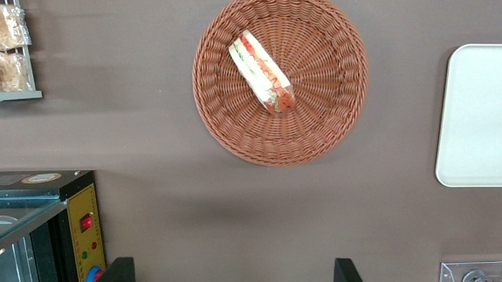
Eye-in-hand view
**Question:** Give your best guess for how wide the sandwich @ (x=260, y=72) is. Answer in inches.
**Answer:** That'd be about 2.0 in.

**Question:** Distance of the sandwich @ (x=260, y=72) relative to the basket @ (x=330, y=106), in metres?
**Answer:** That's roughly 0.165 m.

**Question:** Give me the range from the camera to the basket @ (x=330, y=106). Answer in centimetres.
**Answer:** I'd estimate 61.4 cm.

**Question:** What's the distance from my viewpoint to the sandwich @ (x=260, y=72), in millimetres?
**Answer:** That's 516 mm.

